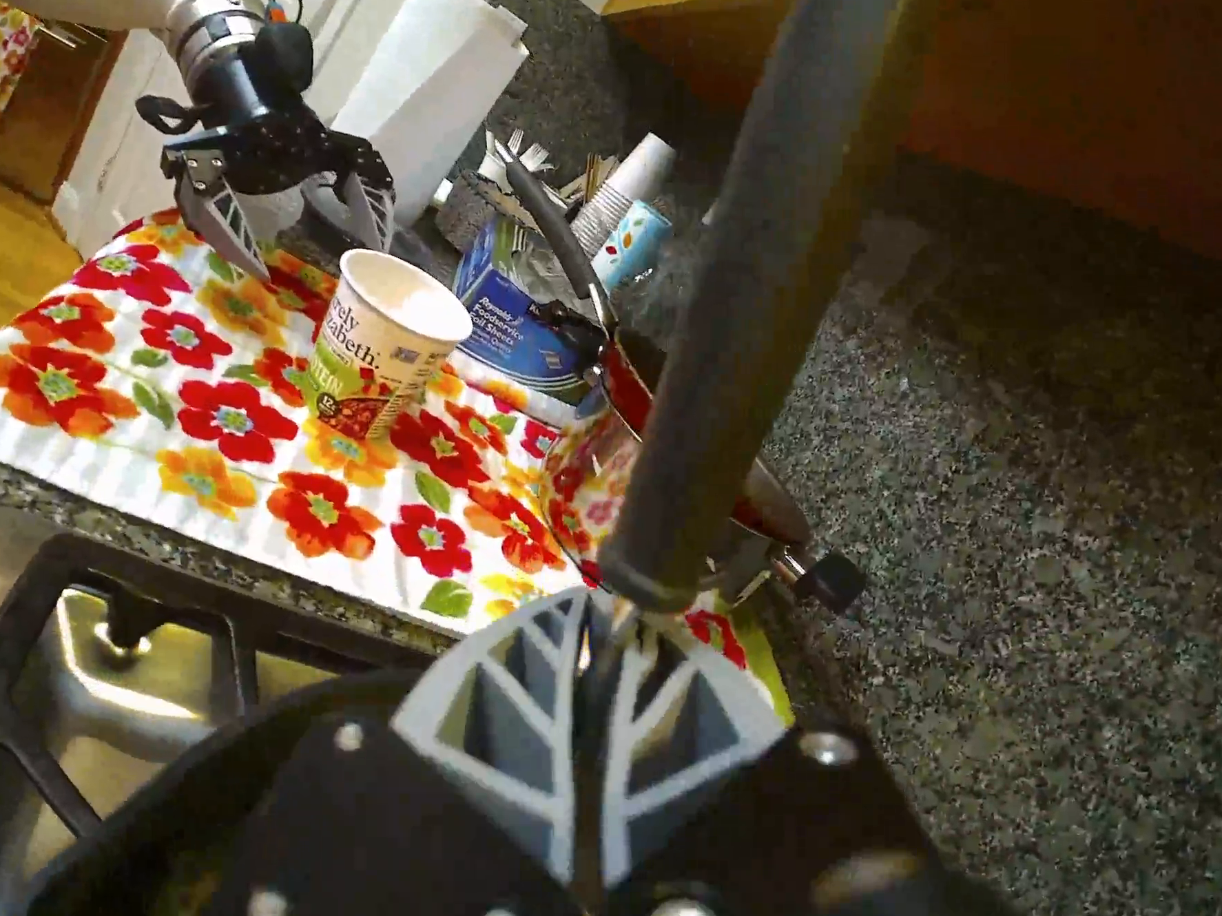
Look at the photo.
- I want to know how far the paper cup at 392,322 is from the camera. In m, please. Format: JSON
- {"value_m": 0.378}
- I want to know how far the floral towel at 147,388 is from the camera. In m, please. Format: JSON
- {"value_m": 0.333}
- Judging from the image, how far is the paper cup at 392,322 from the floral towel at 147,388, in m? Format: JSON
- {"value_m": 0.134}
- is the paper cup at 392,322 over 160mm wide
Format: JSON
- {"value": false}
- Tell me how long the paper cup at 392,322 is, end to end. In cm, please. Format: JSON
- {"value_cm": 12.0}
